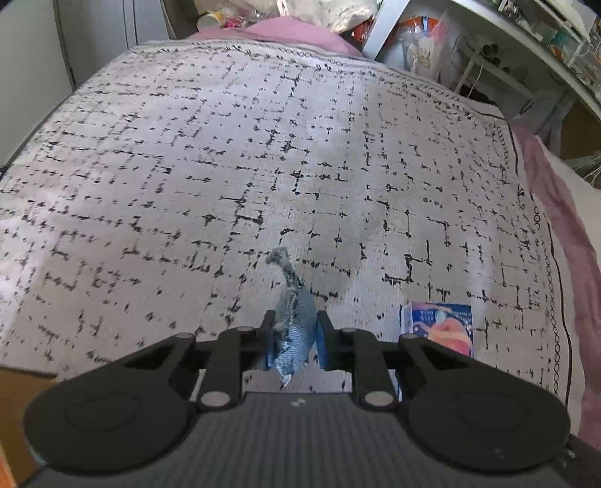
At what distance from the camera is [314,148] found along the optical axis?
267 millimetres

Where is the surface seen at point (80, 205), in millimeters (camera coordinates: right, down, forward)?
(-207, -42, 205)

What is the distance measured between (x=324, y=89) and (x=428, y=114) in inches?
6.14

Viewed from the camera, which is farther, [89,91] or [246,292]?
[89,91]

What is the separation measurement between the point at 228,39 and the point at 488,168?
1.580ft

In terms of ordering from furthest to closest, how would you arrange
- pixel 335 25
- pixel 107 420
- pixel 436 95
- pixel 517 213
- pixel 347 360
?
1. pixel 335 25
2. pixel 436 95
3. pixel 517 213
4. pixel 347 360
5. pixel 107 420

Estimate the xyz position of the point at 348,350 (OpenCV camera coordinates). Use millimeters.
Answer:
(19, 37, 98)

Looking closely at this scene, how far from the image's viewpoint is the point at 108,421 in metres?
0.043

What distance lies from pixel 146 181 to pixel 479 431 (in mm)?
277

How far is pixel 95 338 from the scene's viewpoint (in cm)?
15.7

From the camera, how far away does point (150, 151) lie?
0.806 feet

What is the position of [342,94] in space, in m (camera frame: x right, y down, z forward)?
(0.060, -0.209, 0.331)

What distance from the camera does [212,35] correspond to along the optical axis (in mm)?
446

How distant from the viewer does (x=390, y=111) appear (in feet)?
1.067

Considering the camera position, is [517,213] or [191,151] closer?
[191,151]

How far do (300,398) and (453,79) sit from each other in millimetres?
1124

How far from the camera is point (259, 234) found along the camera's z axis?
0.687 ft

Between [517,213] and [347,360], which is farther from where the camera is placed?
[517,213]

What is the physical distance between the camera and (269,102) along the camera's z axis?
11.99 inches

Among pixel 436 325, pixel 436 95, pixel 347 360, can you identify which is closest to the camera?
pixel 347 360

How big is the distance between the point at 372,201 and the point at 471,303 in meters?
0.124

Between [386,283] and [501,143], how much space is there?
403mm

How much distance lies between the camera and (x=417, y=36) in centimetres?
58.9
